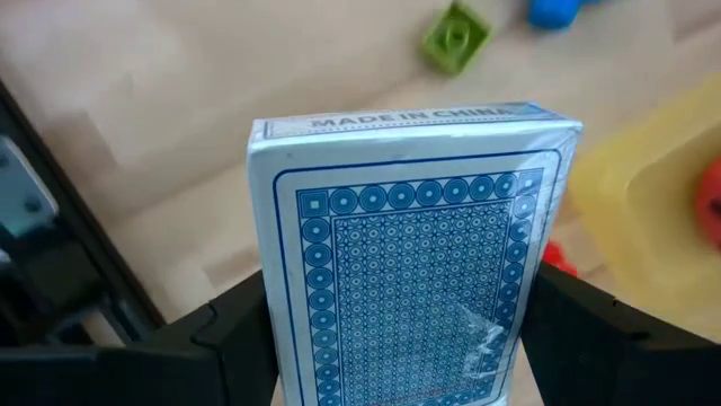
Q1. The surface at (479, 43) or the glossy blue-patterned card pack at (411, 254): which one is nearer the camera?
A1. The glossy blue-patterned card pack at (411, 254).

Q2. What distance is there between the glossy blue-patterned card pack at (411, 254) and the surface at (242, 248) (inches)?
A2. 8.2 in.

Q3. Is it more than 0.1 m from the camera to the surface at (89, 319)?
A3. Yes.

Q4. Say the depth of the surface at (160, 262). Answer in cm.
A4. 25.9 cm.

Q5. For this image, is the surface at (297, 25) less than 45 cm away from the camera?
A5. Yes.

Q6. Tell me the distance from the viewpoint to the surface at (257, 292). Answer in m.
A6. 0.081 m.

